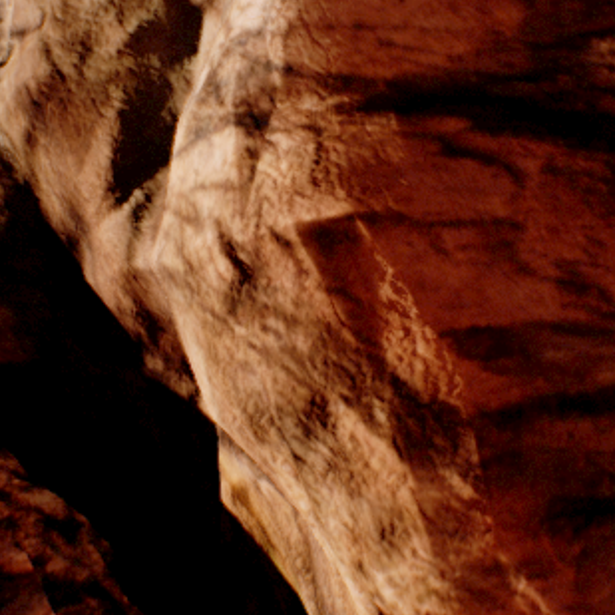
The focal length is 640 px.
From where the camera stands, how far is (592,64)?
5.03 m

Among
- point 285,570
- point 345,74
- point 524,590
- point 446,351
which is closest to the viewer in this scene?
point 446,351

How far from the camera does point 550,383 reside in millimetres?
3929

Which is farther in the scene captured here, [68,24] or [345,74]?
[68,24]

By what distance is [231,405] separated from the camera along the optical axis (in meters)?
4.61

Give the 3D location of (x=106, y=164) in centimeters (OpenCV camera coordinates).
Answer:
(-207, -151, 652)

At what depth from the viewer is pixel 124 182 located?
6.43m

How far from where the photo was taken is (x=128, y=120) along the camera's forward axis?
6340 millimetres

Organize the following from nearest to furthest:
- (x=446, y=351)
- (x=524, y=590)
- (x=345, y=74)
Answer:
1. (x=446, y=351)
2. (x=524, y=590)
3. (x=345, y=74)

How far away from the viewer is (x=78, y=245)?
7.41m

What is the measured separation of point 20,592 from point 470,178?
4.16m

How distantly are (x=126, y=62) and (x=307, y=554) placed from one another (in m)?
4.97

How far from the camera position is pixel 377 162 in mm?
3949

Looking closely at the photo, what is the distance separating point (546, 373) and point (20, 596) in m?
3.77

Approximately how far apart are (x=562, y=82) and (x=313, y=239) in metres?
2.84

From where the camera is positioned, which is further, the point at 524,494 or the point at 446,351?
the point at 524,494

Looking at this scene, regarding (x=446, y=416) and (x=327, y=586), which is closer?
(x=446, y=416)

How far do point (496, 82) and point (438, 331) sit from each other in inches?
92.5

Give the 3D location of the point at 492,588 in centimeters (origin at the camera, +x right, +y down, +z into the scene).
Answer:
(108, 160, 387)

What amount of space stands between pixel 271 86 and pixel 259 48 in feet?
1.27

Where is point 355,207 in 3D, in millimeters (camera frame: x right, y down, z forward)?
(281, -586, 3615)

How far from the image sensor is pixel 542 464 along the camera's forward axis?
12.9ft

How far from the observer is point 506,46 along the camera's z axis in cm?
495
